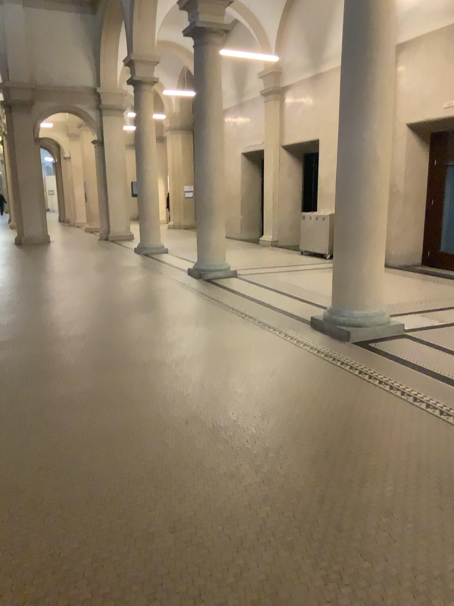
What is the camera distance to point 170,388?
13.1ft

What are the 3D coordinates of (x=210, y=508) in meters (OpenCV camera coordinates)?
(-0.08, 1.04, 2.46)

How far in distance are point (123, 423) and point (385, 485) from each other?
1.70 metres

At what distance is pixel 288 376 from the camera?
4199 mm

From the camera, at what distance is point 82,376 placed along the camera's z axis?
13.9ft

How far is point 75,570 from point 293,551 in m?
0.92

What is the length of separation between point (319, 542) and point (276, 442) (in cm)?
90

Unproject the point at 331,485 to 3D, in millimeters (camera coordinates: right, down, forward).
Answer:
(553, 993, 2641)

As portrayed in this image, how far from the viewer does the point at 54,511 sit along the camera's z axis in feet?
8.03

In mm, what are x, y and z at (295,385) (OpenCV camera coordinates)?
(554, 712, 3994)

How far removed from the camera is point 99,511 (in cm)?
244

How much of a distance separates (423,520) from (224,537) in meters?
0.94

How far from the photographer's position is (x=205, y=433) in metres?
3.23

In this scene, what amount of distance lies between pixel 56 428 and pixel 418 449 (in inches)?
89.6

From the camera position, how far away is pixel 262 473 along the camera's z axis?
2764 millimetres

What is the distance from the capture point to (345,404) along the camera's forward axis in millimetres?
3621

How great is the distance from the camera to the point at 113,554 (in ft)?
7.09
